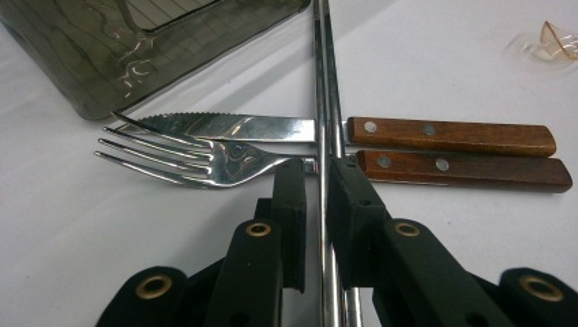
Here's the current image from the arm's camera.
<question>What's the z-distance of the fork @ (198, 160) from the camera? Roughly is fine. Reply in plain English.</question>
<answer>Looks like 130 mm.</answer>
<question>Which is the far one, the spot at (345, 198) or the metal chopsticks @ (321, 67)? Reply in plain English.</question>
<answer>The metal chopsticks @ (321, 67) are deeper.</answer>
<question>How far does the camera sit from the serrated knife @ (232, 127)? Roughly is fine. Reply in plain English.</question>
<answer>Depth: 140 mm.</answer>
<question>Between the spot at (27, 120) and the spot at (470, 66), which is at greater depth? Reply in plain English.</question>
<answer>The spot at (470, 66), I'd say.</answer>
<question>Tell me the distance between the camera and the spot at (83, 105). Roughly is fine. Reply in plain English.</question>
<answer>About 126 mm from the camera.</answer>
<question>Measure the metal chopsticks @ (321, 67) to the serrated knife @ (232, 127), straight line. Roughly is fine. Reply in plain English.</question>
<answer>Estimated: 62 mm.</answer>
